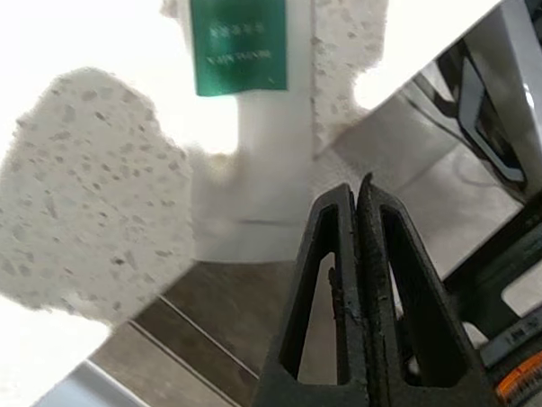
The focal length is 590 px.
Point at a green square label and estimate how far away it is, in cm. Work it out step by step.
Location: (241, 18)
Endpoints: (194, 45), (286, 40)
Size in pixels = √((286 - 194)² + (45 - 40)²) = 92 px
Actual size ≈ 2.6 cm
Depth = focal length × actual size / size in pixels = 590 × 2.6 / 92 = 16.7 cm
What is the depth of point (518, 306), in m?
0.239
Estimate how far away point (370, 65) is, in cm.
17.6
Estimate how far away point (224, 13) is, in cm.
15.8
